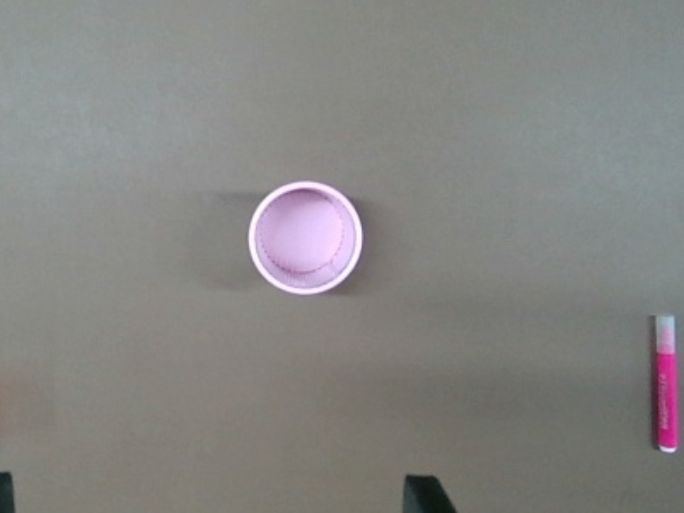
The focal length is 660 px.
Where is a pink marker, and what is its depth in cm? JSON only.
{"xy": [664, 321], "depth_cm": 61.8}
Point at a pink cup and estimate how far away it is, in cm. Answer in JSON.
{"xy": [304, 227], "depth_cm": 61.8}
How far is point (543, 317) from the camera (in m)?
0.625
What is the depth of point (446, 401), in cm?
63.7
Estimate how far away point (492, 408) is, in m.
0.636
